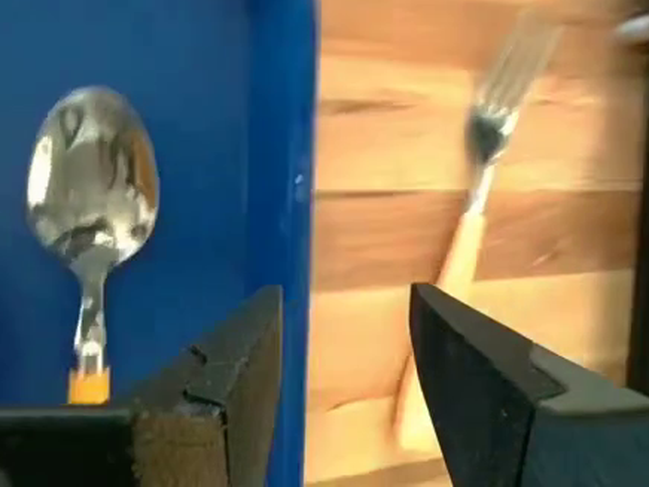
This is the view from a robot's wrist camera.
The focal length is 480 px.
Imagine looking back at the camera from the far side of the scene. Would the fork at [484, 161] be on your left or right compared to the spoon at [93, 197]?
left
From the camera's perspective, should a hand pushing the spoon at [93, 197] sideways away from the gripper start on its right or left side?
right
Compared with panning right, does panning the camera left carry less or more chance of the fork at [484, 161] blocking the middle of the view?
less
